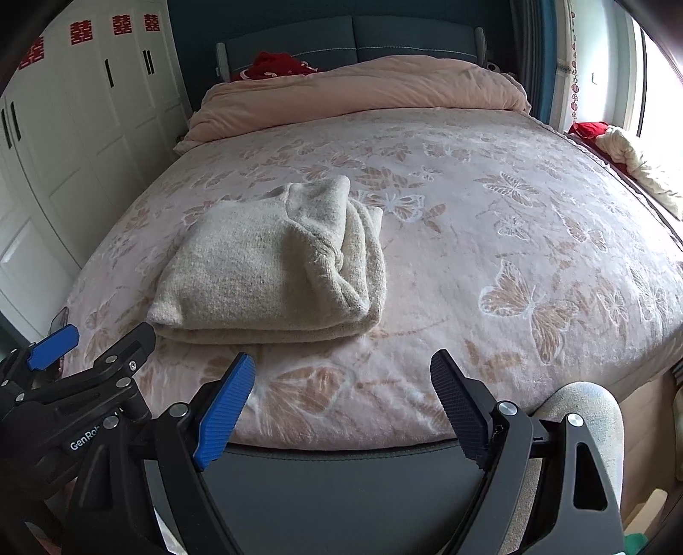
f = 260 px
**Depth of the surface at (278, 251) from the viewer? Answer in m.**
0.258m

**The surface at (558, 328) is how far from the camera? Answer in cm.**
22.3cm

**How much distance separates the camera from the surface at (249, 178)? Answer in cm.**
54.8cm

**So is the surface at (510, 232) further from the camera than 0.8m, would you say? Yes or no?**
no

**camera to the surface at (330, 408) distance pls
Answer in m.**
0.216m

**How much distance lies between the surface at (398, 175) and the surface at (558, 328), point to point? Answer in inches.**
15.2in

